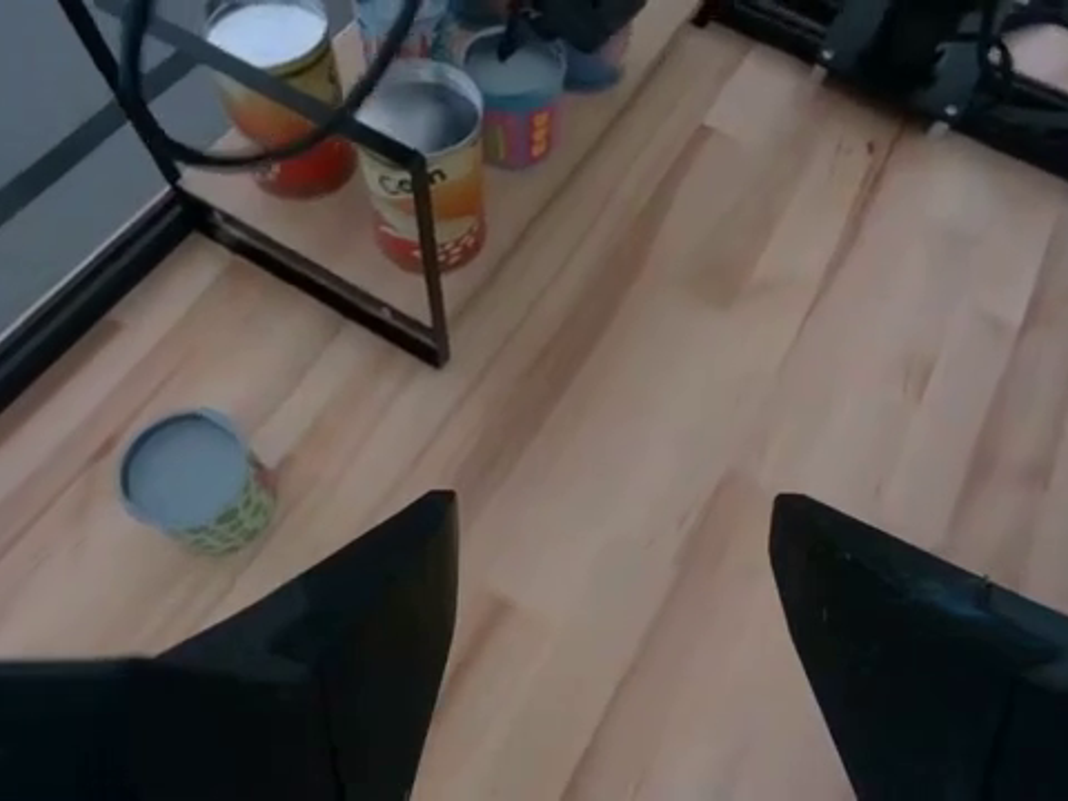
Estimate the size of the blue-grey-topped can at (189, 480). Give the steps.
True size ≈ 7.8 cm
Endpoints: (151, 426), (237, 547)
Size in pixels = √((237 − 151)² + (547 − 426)²) = 148 px
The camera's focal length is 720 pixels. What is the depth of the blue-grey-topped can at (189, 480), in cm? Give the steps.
Depth = focal length × true size ÷ size in pixels = 720 × 7.8 ÷ 148 = 37.9 cm
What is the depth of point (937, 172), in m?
0.58
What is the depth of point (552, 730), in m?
0.38
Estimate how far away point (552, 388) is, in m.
0.46
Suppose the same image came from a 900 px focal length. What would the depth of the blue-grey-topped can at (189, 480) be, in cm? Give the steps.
Depth = focal length × true size ÷ size in pixels = 900 × 7.8 ÷ 148 = 47.4 cm
